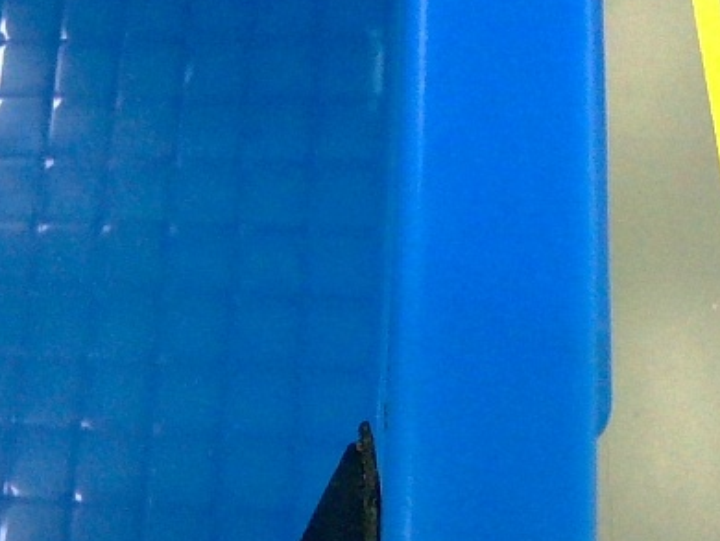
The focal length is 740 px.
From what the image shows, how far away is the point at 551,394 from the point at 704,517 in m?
1.19

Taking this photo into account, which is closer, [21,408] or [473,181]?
[473,181]

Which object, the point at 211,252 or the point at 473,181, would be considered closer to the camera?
the point at 473,181

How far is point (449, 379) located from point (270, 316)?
157mm

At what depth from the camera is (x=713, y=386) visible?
1.14m

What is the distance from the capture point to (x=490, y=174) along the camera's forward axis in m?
0.07

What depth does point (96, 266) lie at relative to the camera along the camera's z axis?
222mm

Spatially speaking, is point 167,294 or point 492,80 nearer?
point 492,80

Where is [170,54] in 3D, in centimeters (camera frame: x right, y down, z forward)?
(-6.1, -6.9, 23.5)

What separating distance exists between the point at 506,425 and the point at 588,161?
24 millimetres

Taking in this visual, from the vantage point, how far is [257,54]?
9.16 inches

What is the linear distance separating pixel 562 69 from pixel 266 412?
0.16 meters

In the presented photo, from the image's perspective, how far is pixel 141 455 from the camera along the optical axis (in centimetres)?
21.1

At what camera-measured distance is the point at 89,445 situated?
212 millimetres

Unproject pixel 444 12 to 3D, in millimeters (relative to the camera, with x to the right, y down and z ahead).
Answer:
(8, -24, 68)

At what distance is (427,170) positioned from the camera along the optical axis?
66mm

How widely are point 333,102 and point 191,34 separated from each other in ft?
0.17

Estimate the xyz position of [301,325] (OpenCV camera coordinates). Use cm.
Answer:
(-1.7, 1.6, 21.7)

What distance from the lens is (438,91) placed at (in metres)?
0.07

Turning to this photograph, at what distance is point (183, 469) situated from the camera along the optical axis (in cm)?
21.0
